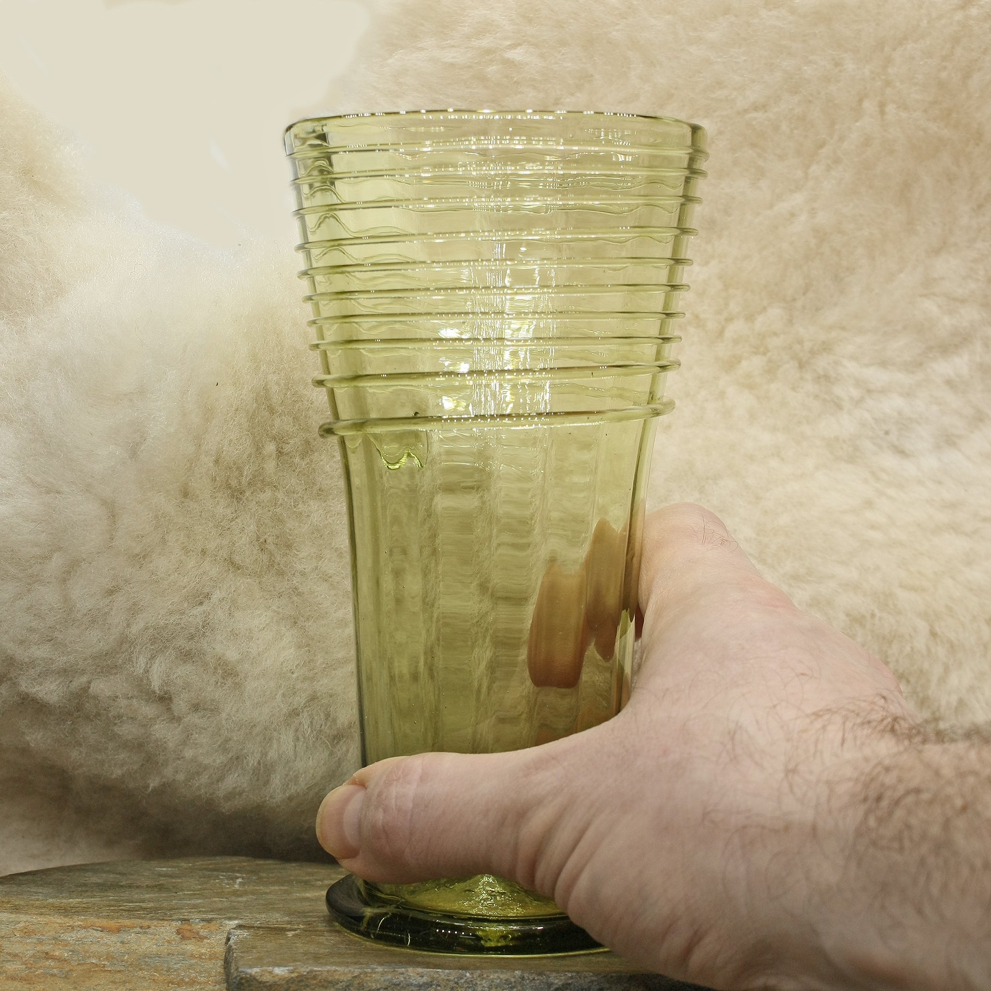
bigger one? the glass rim vs the green glass beaker -> the green glass beaker
How far off is the glass rim from whoever took this picture, in inches? No need to be exact. -> 13 in
Tell me how far into the scene the green glass beaker sits, measured from the camera. [inches] No need to be exact. -> 14 in
